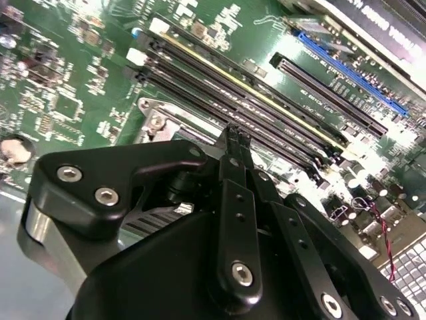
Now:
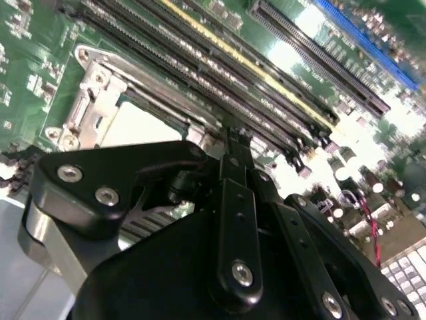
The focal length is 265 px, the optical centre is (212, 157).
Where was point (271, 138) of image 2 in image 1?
[293, 158]
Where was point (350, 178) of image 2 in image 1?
[359, 185]
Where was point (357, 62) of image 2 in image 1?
[358, 96]
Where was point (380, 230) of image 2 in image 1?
[388, 228]
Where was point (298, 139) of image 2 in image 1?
[316, 158]
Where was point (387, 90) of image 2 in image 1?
[384, 116]
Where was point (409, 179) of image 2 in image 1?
[409, 183]
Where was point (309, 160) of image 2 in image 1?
[327, 174]
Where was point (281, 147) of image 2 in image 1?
[302, 165]
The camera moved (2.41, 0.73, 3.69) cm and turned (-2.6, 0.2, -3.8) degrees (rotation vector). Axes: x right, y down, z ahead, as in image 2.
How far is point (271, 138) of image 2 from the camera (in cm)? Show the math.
Same point in image 1: (293, 158)
Lens distortion: small
With the camera's turn undone = (293, 158) rotated by (2.6, -0.2, 3.8) degrees = (292, 151)
Parallax in x = 292 - 271 = 21 px
Pixels from centre = 292 - 212 = 80 px
Depth = (focal length * move right - pixels from centre * move ahead) / parallax = (265 * 2.41 - 80 * 3.69) / 21 = (638.65 - 295.2) / 21 = 343.45 / 21 = 16.4 cm
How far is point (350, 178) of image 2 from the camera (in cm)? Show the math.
Same point in image 1: (359, 185)
Lens distortion: small
With the camera's turn undone = (359, 185) rotated by (2.6, -0.2, 3.8) degrees = (355, 182)
Parallax in x = 355 - 350 = 5 px, too small to triangulate
Estimated depth ~ 16.9 cm
